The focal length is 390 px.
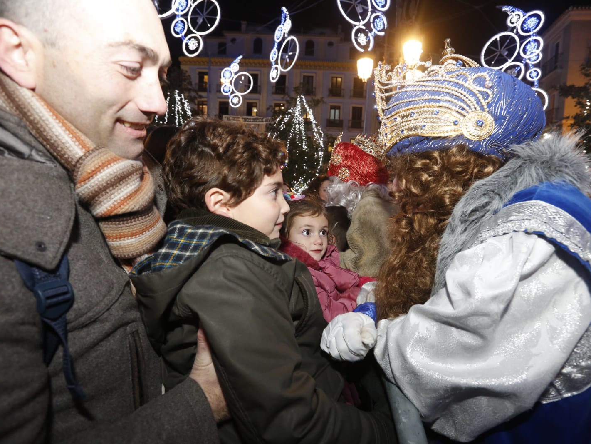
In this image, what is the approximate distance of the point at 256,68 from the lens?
42927 millimetres

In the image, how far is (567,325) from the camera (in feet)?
4.51

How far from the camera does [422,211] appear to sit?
2.05 meters

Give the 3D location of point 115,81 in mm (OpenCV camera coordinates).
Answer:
(-647, -508, 1415)

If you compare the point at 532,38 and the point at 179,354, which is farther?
the point at 532,38

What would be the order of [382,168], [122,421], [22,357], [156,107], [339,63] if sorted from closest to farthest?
1. [22,357]
2. [122,421]
3. [156,107]
4. [382,168]
5. [339,63]

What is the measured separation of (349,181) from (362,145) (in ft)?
2.96

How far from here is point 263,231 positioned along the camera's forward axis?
2.11 metres

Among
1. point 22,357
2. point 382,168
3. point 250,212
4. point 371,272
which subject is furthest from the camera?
point 382,168

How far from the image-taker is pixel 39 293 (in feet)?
3.68

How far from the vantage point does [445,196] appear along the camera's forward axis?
1943 mm

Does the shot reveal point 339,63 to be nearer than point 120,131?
No

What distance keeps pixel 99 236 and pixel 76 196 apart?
0.18m

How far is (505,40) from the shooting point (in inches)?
370

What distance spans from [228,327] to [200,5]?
767 centimetres

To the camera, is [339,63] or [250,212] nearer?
[250,212]

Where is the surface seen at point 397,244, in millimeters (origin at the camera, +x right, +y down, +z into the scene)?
(584, 127, 2186)

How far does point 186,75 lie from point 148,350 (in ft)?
71.7

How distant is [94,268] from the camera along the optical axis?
138 cm

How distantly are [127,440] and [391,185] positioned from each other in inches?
75.0

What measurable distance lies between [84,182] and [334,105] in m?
45.3

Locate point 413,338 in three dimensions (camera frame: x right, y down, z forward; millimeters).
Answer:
(495, 488, 1597)

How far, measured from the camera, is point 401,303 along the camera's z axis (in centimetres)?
205
